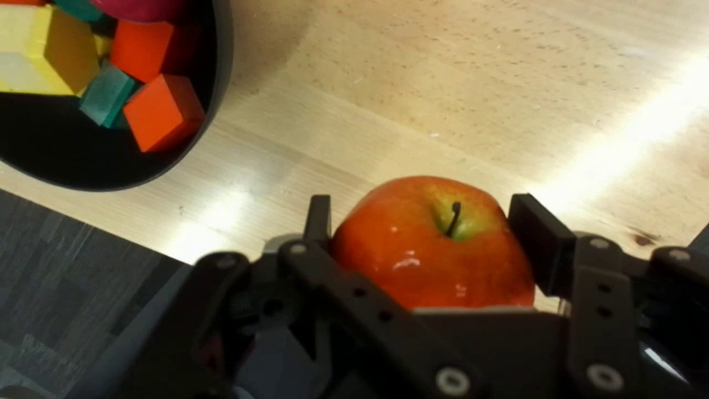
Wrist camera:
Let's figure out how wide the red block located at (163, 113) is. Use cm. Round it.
Around 4 cm across.
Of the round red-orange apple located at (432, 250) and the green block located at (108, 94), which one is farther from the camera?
Looks like the green block.
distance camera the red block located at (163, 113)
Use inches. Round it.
It's 8 in away.
